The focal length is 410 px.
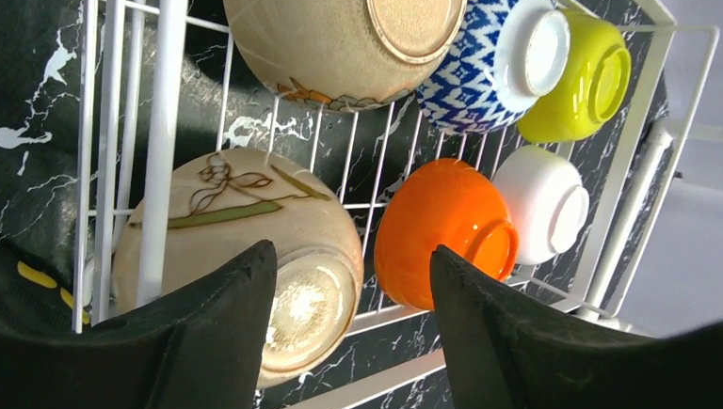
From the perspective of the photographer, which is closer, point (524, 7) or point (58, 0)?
point (58, 0)

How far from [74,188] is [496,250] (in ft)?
0.821

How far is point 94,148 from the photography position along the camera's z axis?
0.190m

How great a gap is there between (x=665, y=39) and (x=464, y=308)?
1.248 feet

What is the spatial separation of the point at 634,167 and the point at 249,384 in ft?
2.558

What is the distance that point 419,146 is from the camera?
0.347 meters

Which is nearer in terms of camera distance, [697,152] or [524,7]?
[524,7]

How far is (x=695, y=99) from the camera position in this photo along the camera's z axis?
38.1 centimetres

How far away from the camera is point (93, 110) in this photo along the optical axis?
0.620 ft

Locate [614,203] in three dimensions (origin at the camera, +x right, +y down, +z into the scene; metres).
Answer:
(0.240, -0.001, 0.386)

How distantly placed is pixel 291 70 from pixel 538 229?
0.801 ft

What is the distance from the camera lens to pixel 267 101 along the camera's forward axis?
24.8cm

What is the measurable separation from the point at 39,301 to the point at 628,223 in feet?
2.593

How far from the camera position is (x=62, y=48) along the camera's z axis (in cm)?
18.0

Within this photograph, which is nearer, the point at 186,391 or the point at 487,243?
the point at 186,391

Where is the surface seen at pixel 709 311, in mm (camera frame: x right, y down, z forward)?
(683, 210, 798)

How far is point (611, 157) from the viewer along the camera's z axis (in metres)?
0.632

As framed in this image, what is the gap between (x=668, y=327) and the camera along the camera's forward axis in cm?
81.9

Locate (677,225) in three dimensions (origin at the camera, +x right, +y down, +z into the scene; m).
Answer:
(0.706, 0.046, 0.907)

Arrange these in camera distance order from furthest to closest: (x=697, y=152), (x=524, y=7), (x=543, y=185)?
(x=697, y=152)
(x=543, y=185)
(x=524, y=7)

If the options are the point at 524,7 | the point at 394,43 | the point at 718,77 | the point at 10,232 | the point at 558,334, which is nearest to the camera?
the point at 558,334

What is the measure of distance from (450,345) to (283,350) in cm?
8.1

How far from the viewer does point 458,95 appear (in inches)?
9.51
